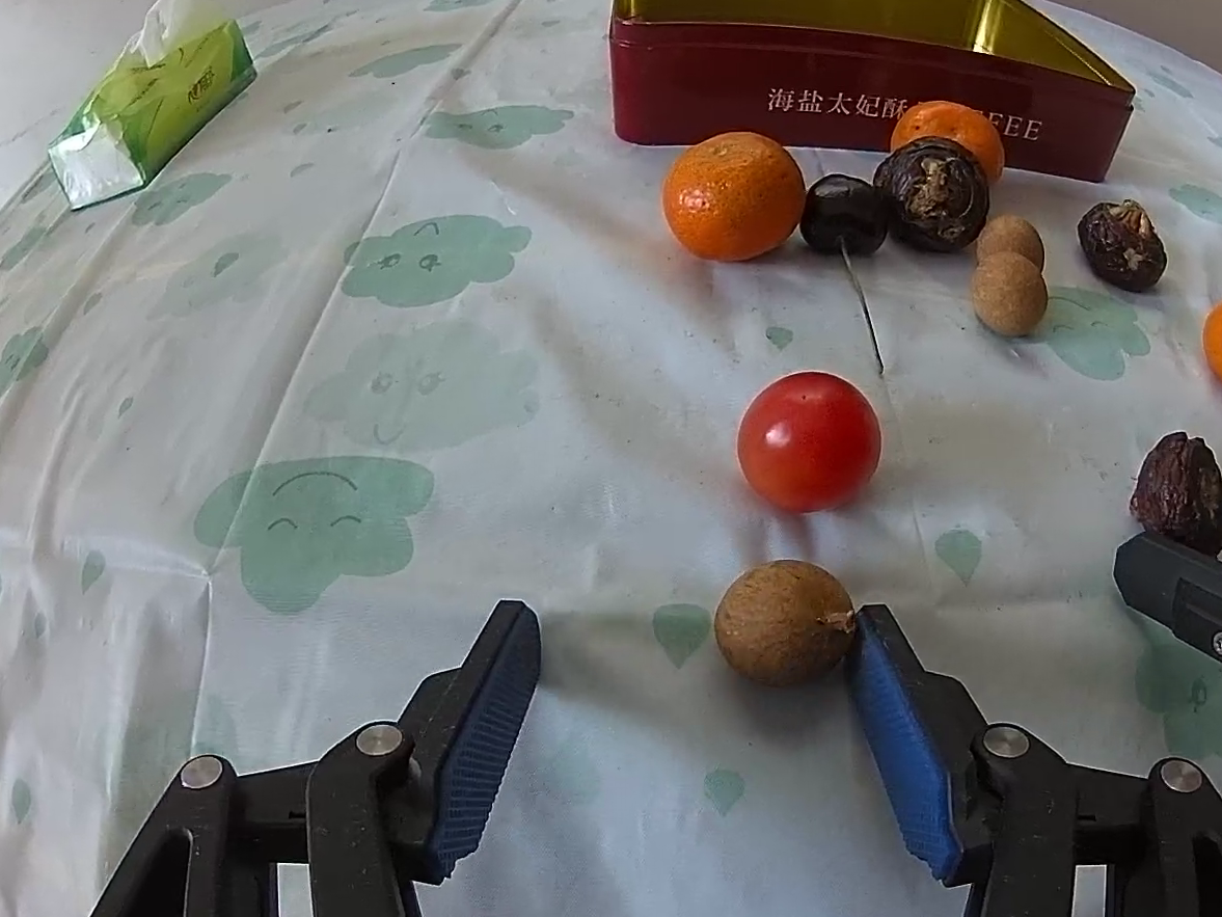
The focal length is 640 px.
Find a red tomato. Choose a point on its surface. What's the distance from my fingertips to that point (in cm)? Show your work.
Where the fingertips would meet: pixel (690, 614), depth ≈ 13.1 cm
Red tomato: pixel (811, 440), depth ≈ 12.4 cm
Ahead = object depth - fingertip depth = 12.4 - 13.1 = -0.7 cm
Right of the fingertips ≈ 2.4 cm
Down from the fingertips ≈ -3.6 cm
Total distance = √(ahead² + right² + down²) = √((-0.7)² + 2.4² + (-3.6)²) = 4.4 cm
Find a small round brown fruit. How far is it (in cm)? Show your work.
Location: (782, 618)
Opposite edges: (717, 639), (853, 605)
Span in pixels = √((853 - 717)² + (639 - 605)²) = 140 px
True span ≈ 2.5 cm
Distance from the camera = focal length × true span / span in pixels = 640 × 2.5 / 140 = 11.4 cm
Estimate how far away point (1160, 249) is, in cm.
18.4
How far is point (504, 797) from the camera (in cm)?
10.4
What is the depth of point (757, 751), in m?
0.111
